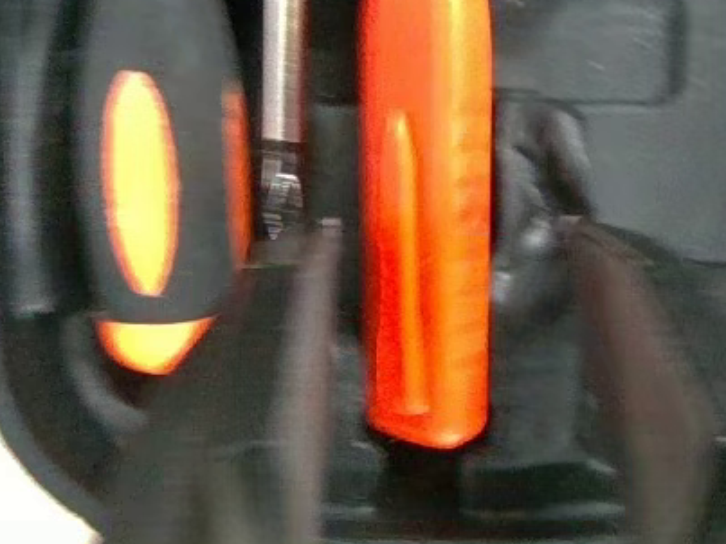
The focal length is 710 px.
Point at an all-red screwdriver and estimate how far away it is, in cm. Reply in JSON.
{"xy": [429, 96], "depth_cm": 10.0}
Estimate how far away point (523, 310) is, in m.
0.11
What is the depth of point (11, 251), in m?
0.10
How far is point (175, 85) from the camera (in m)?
0.10
